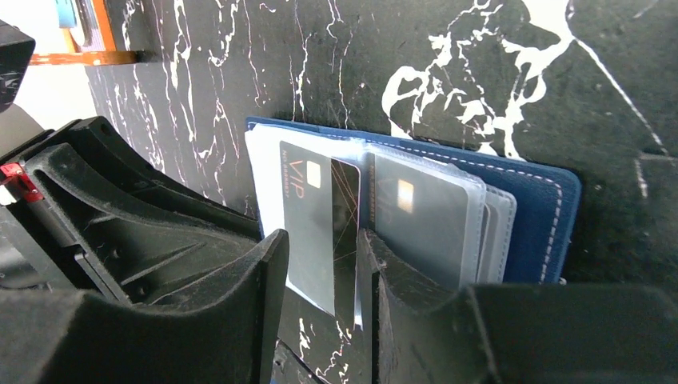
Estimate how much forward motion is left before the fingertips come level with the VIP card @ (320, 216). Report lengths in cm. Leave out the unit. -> 1.6
